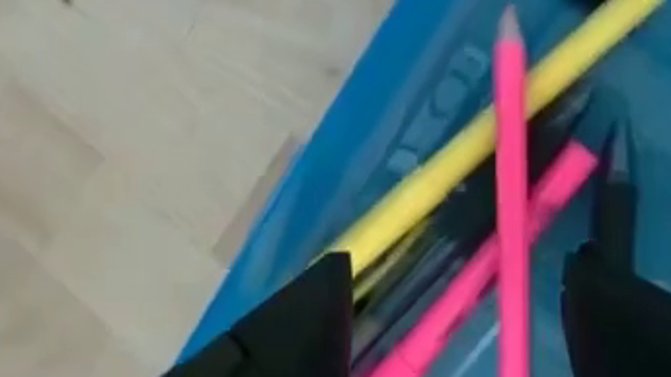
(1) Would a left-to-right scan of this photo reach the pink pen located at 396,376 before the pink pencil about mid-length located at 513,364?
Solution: yes
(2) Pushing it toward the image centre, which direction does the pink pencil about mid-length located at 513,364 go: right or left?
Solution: left
